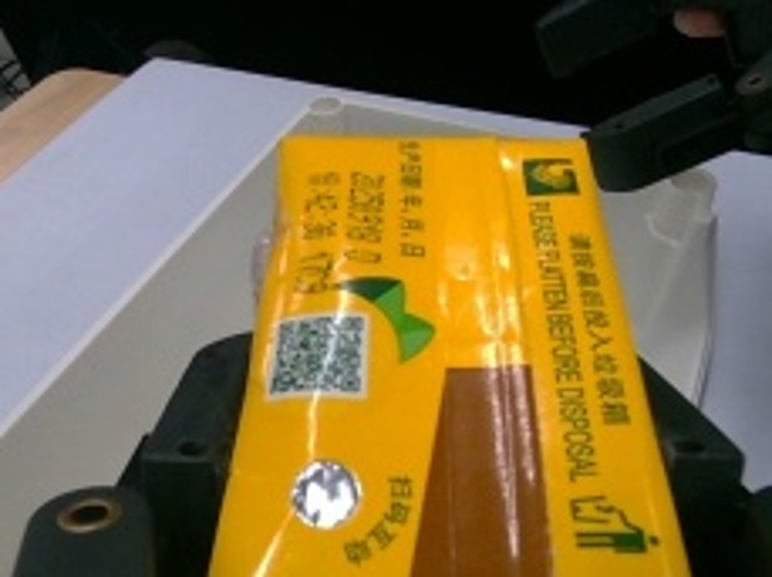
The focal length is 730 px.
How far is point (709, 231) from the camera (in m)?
0.29
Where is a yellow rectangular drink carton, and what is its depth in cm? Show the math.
Pixel: (446, 399)
Edge pixels: (234, 443), (655, 443)
Apparent size = 655 - 234 = 421 px
Physical size ≈ 4.2 cm
Distance from the camera = focal length · physical size / apparent size = 730 · 4.2 / 421 = 7.3 cm
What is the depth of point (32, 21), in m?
1.33
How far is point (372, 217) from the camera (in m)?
0.09
